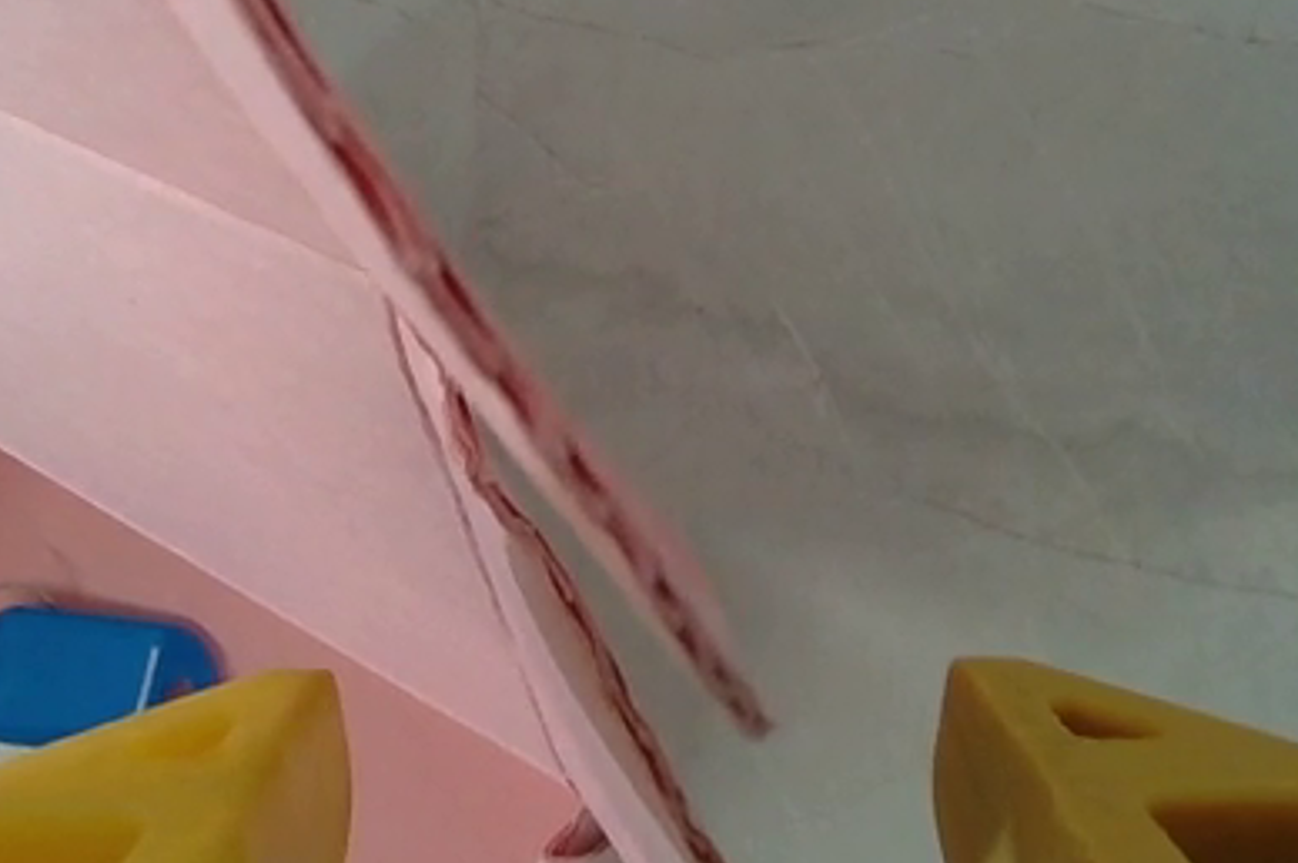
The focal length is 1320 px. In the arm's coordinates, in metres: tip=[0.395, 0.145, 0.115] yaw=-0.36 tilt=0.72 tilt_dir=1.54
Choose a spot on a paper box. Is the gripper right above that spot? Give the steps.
Paper box: pixel (235, 339)
Where the gripper would land: (837, 635)
Gap right in the picture ≈ -0.029 m
Gap up in the picture ≈ 0.030 m
Picture right, in the arm's axes = (cos(yaw), sin(yaw)) = (cos(-0.36), sin(-0.36)) = (0.936, -0.352)
Picture up, in the arm's axes = (-sin(yaw), cos(yaw)) = (0.352, 0.936)
Move = gap right × picture right + gap up × picture up = -0.029 × (0.936, -0.352) + 0.030 × (0.352, 0.936) = (-0.017, 0.038) m
Target = tip + move = (0.395, 0.145) + (-0.017, 0.038) = (0.378, 0.183) m
Distance to move = √((-0.017)² + 0.038²) = 0.042 m
Lined up (within 0.02 m)? 0.042 ≥ 0.02, so no
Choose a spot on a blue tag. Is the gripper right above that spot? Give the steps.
Blue tag: pixel (41, 674)
Where the gripper would land: (837, 635)
Gap right in the picture ≈ -0.133 m
Gap up in the picture ≈ -0.007 m
Picture right, in the arm's axes = (cos(yaw), sin(yaw)) = (cos(-0.36), sin(-0.36)) = (0.936, -0.352)
Picture up, in the arm's axes = (-sin(yaw), cos(yaw)) = (0.352, 0.936)
Move = gap right × picture right + gap up × picture up = -0.133 × (0.936, -0.352) + (-0.007) × (0.352, 0.936) = (-0.127, 0.040) m
Target = tip + move = (0.395, 0.145) + (-0.127, 0.040) = (0.268, 0.185) m
Distance to move = √((-0.127)² + 0.040²) = 0.133 m
Lined up (within 0.02 m)? 0.133 ≥ 0.02, so no
